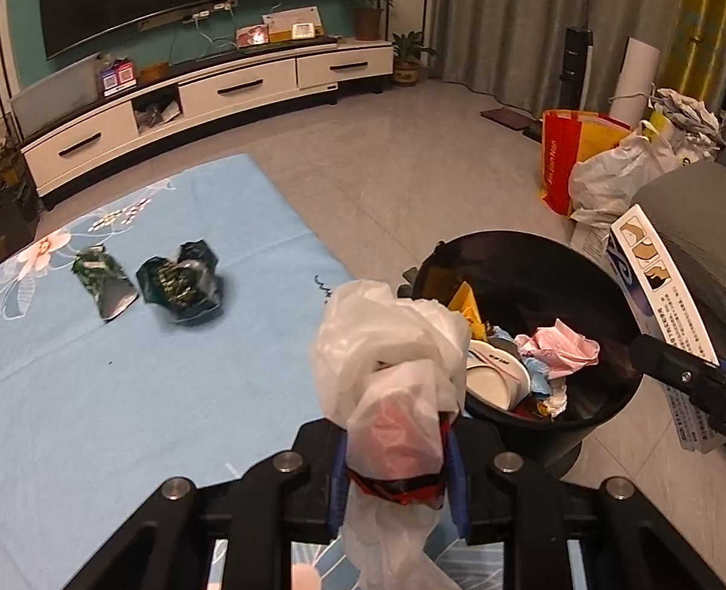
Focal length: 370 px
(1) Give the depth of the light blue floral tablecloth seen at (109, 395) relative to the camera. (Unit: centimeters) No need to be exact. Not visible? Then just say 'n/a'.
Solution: 25 centimetres
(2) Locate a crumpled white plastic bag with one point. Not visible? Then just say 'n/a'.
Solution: (393, 347)
